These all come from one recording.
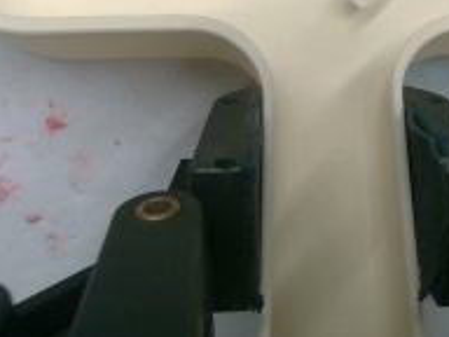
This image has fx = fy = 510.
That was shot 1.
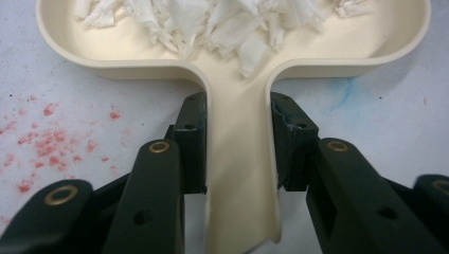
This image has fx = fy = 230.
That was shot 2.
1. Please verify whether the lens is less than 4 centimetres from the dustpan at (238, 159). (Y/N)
N
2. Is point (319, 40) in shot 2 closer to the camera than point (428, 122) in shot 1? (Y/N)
N
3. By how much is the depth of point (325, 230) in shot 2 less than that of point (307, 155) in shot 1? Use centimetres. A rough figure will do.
4 centimetres
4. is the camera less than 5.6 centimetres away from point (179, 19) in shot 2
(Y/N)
N
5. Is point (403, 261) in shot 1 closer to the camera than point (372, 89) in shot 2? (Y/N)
Y
